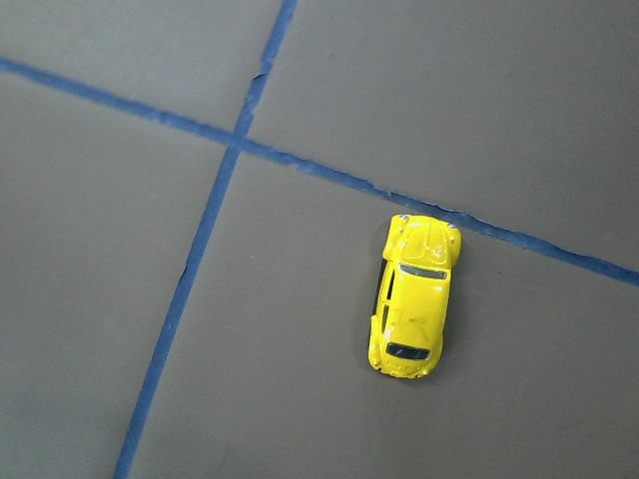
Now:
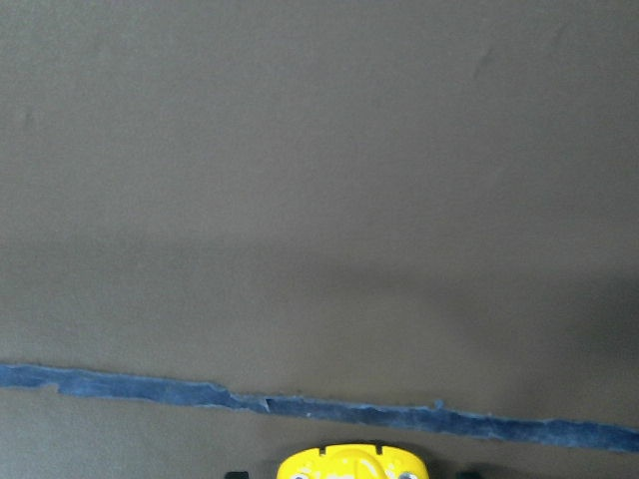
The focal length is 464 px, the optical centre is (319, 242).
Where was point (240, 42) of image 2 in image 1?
[418, 47]
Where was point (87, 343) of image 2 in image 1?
[319, 148]
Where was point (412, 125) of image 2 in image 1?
[476, 90]
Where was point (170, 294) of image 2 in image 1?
[362, 135]
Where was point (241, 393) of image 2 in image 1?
[379, 187]
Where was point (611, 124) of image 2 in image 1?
[551, 107]
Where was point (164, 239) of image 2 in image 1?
[367, 111]
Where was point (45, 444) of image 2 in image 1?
[280, 193]
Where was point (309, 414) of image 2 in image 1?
[407, 204]
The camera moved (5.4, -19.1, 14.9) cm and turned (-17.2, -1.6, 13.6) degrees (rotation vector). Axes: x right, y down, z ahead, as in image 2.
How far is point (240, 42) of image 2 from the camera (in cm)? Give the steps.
Same point in image 1: (418, 47)
Lens distortion: small
Corrected for the turn = (418, 47) rotated by (17.2, 1.6, -13.6) degrees = (376, -174)
Parallax in y = -174 − 42 = -216 px
Pixels from centre = -174 − 242 = -416 px
Depth = (focal length × move down − pixels from centre × move ahead) / parallax = (464 × (-19.1) − (-416) × 14.9) / (-216) = (-8862.4 − (-6198.4)) / (-216) = -2664 / (-216) = 12.3 cm
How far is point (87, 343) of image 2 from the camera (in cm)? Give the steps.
Same point in image 1: (319, 148)
Lens distortion: small
Corrected for the turn = (319, 148) rotated by (17.2, 1.6, -13.6) degrees = (290, -9)
Parallax in y = -9 − 343 = -352 px
Pixels from centre = -9 − 242 = -251 px
Depth = (focal length × move down − pixels from centre × move ahead) / parallax = (464 × (-19.1) − (-251) × 14.9) / (-352) = (-8862.4 − (-3739.9)) / (-352) = -5122.5 / (-352) = 14.6 cm
